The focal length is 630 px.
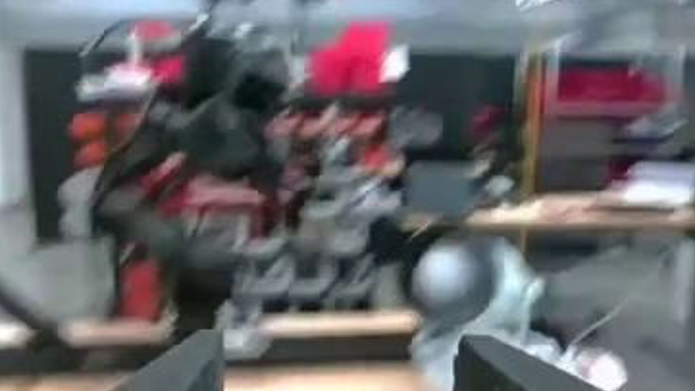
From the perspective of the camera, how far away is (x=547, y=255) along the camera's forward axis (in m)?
3.156

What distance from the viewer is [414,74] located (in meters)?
4.159

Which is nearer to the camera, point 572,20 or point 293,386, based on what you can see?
point 293,386

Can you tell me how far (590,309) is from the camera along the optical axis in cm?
362.3

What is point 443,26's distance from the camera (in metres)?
4.114

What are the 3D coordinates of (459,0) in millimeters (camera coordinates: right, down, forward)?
(677, -1206, 4102)

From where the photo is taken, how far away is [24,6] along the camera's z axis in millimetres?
3879

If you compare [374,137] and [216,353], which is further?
[374,137]

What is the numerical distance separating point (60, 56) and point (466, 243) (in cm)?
388.8

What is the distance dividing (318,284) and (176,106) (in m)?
1.917

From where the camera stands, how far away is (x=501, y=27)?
4.193 metres

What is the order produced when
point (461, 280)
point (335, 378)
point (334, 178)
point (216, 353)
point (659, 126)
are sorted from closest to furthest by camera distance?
point (216, 353) → point (461, 280) → point (335, 378) → point (334, 178) → point (659, 126)

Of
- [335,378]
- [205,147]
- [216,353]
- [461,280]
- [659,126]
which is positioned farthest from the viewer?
[659,126]

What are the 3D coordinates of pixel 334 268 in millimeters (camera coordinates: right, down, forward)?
(-59, 287, 2436)

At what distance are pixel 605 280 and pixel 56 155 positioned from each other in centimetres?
356.8

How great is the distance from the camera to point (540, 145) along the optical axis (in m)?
3.389

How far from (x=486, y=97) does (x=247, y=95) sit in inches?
150.92

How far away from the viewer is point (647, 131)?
415.9 centimetres

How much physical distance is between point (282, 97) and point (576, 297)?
3537 millimetres

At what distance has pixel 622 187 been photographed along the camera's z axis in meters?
3.156

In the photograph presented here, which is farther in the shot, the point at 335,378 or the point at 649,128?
the point at 649,128

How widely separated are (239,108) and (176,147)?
85 mm

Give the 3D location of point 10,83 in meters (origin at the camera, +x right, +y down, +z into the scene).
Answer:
(-2.275, -0.759, 4.031)
